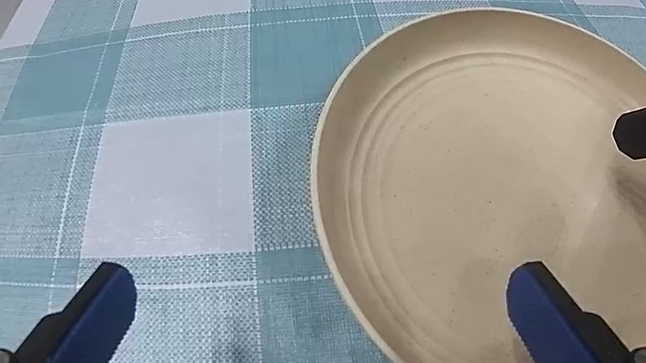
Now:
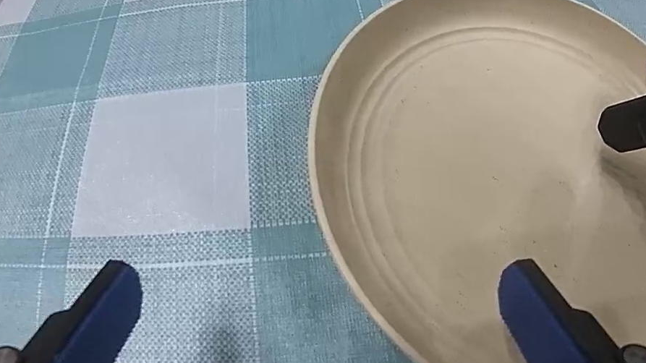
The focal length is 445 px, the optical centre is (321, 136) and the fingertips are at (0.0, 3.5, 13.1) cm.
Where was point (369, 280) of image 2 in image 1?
[368, 301]
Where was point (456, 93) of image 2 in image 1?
[456, 119]
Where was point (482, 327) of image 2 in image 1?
[481, 344]
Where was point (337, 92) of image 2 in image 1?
[339, 118]
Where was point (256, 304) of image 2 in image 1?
[260, 324]
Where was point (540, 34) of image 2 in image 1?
[538, 58]
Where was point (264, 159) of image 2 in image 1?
[267, 184]
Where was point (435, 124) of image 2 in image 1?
[435, 149]
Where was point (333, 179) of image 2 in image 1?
[335, 204]
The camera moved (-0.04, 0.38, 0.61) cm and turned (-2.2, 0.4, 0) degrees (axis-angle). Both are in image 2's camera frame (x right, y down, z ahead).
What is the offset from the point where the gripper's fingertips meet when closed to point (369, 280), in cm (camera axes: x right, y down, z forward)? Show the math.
In image 1: (368, 301)
Lens distortion: small
With the camera's turn undone = (368, 301) rotated by (2.2, -0.4, 0) degrees = (364, 282)
Parallax in x = 364 − 369 = -5 px, too small to triangulate
Depth by eye ≈ 13.2 cm
Right of the camera ≈ 1.5 cm
Down from the camera ≈ 4.5 cm
From the fingertips = (right, down, depth) − fingertips = (1.5, 4.5, 13.2) − (0.0, 3.5, 13.1) = (1.5, 1.0, 0.1) cm
Between the fingers? yes
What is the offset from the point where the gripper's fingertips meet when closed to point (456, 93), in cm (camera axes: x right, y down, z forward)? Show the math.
In image 1: (456, 119)
Lens distortion: small
With the camera's turn undone = (456, 119) rotated by (2.2, -0.4, 0) degrees = (453, 102)
Parallax in y = 102 − 93 = 9 px, too small to triangulate
Depth by eye ≈ 18.9 cm
Right of the camera ≈ 5.9 cm
Down from the camera ≈ -1.9 cm
From the fingertips = (right, down, depth) − fingertips = (5.9, -1.9, 18.9) − (0.0, 3.5, 13.1) = (5.9, -5.4, 5.8) cm
Between the fingers? no
